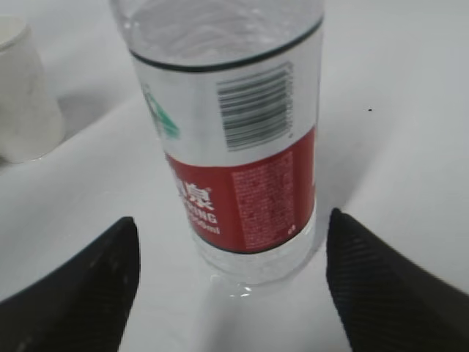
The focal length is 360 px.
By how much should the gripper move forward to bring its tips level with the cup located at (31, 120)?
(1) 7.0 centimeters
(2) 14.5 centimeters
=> (2) 14.5 centimeters
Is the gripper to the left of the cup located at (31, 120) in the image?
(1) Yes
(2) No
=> (2) No
